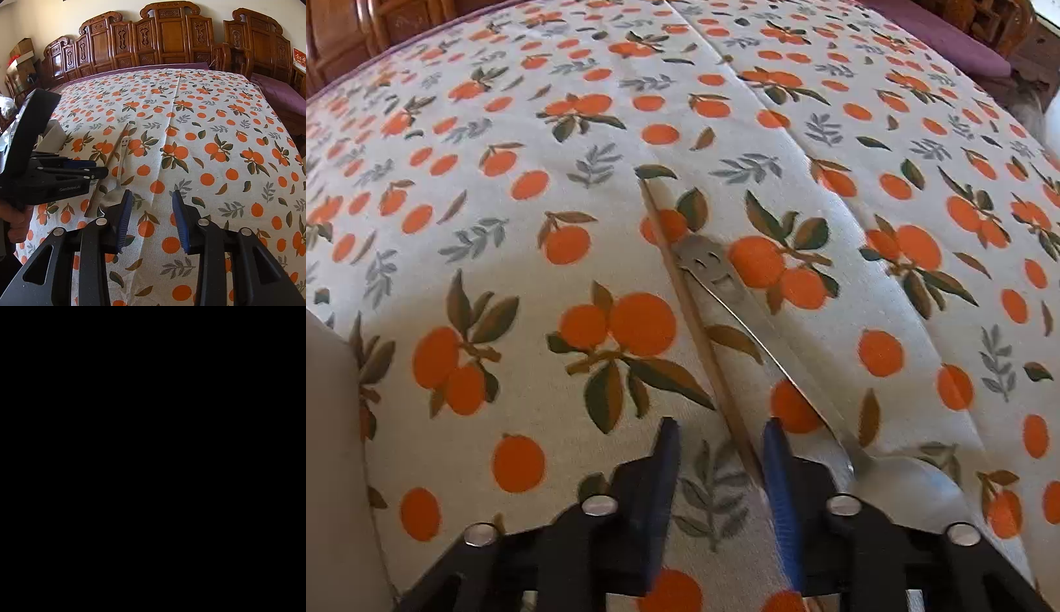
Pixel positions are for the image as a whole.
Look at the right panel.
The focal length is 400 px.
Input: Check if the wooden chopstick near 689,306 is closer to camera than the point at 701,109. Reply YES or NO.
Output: YES
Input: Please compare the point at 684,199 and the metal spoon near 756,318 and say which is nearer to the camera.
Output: It looks like the metal spoon near 756,318 is nearer.
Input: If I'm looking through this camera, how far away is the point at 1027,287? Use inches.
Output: 6.4 in or so.
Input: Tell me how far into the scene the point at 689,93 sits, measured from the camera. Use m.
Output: It's roughly 0.237 m from the lens.
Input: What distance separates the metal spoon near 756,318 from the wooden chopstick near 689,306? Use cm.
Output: 2.7 cm or so.
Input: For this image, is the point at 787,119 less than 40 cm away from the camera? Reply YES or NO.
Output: YES
